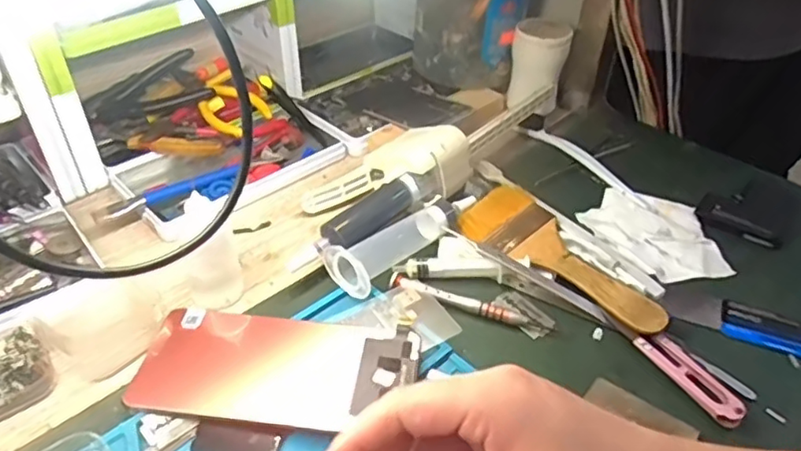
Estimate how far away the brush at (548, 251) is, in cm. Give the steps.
Opposite edges: (465, 210), (669, 323)
Actual size across the view ≈ 16.8 cm
Size in pixels = √((669 − 465)² + (323 − 210)²) = 233 px
Focal length ≈ 610 px
Distance from the camera = focal length × actual size ÷ size in pixels = 610 × 16.8 ÷ 233 = 44.0 cm
